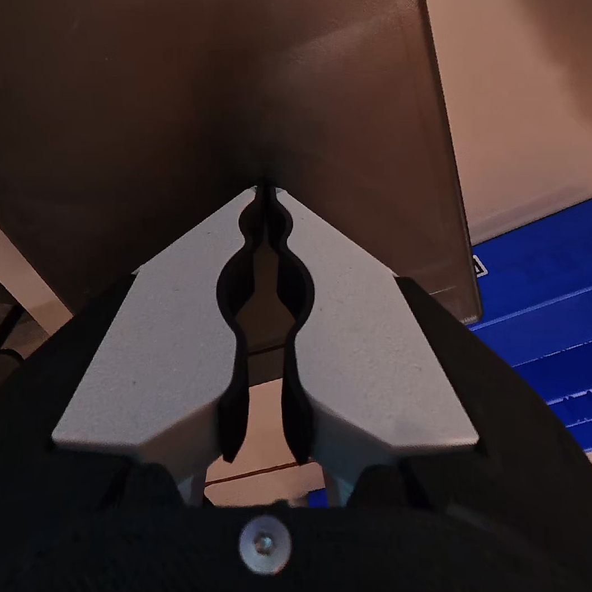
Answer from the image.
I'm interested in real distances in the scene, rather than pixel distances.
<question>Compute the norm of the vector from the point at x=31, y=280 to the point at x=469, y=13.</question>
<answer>0.447 metres</answer>
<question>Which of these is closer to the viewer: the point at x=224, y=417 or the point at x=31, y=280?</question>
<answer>the point at x=224, y=417</answer>
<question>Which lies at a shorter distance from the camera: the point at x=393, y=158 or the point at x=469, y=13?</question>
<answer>the point at x=393, y=158</answer>
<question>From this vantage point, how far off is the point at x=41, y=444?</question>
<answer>0.065 metres</answer>
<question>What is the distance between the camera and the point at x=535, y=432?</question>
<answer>0.072 metres</answer>
